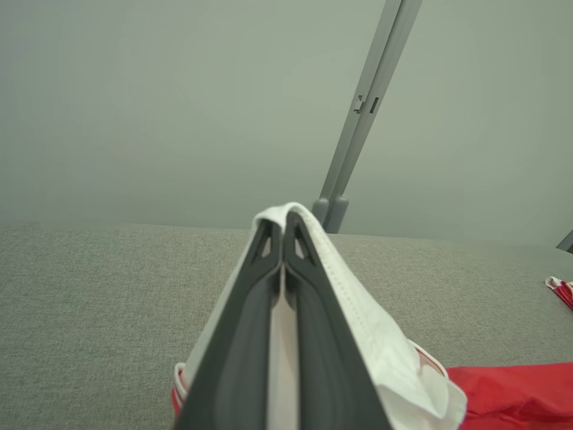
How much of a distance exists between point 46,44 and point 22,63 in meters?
0.04

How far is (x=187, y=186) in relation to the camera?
1.731 feet

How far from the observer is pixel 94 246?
11.07 inches

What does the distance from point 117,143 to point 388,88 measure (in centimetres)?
45.0

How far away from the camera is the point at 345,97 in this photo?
0.48 meters

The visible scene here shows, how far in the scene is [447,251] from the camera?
41.8cm

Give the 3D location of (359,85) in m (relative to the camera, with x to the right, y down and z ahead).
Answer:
(0.118, -0.211, 0.476)

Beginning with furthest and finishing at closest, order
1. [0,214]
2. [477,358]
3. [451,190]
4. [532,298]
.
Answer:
[451,190], [0,214], [532,298], [477,358]

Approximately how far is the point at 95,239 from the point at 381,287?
11.98 inches

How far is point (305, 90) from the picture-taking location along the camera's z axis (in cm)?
46.3

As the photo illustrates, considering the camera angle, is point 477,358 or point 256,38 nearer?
point 477,358

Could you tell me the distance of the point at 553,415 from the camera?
24.2 cm

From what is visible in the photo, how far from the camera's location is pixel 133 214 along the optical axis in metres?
0.54

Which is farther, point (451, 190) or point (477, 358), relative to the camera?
point (451, 190)

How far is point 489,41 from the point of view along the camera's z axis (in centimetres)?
47.1

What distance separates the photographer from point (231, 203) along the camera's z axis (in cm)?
56.9

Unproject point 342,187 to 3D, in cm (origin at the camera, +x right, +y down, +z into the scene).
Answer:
(11.2, -5.6, 59.7)

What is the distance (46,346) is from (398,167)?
1.929ft

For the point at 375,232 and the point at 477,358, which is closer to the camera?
the point at 477,358

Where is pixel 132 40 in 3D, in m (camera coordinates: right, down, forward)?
(-0.205, -0.232, 0.369)

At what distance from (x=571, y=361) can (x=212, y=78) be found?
54.6 centimetres

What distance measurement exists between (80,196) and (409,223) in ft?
2.23

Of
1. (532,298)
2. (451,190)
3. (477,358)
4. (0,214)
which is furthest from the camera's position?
(451,190)
